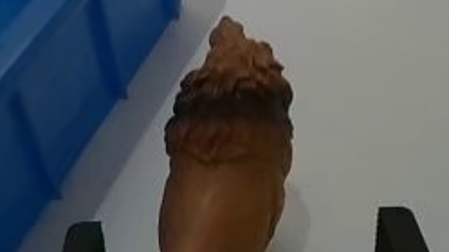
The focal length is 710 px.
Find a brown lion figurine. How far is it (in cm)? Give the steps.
Position in the image: (229, 128)
Edge pixels: (162, 200), (277, 221)
Apparent size = √((277 − 162)² + (221 − 200)²) = 117 px
Real size ≈ 3.0 cm
Depth = focal length × real size ÷ apparent size = 710 × 3.0 ÷ 117 = 18.2 cm
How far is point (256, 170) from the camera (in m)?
0.176
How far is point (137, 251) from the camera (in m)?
0.218
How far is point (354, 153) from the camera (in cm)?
24.3
